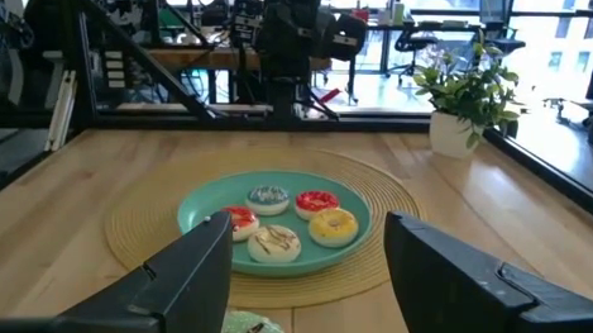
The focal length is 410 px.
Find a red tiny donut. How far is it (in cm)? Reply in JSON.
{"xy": [312, 201], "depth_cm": 45.2}
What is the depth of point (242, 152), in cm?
65.9
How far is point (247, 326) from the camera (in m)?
0.25
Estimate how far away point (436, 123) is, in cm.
65.0
